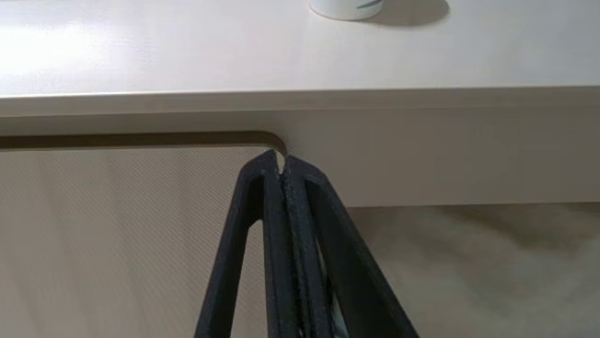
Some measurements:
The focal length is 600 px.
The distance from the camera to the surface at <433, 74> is 38 cm.
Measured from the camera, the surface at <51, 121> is 35 cm away.
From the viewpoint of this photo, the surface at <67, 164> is 37 cm away.
